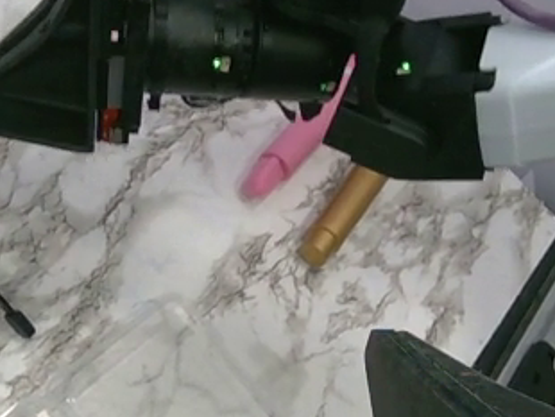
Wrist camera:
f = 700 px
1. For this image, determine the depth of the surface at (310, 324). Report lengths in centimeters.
57.4
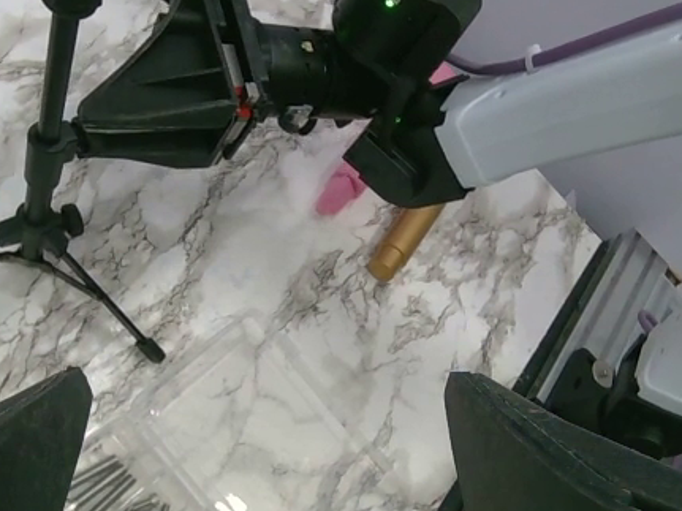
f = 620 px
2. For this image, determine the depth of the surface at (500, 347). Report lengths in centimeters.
60.6
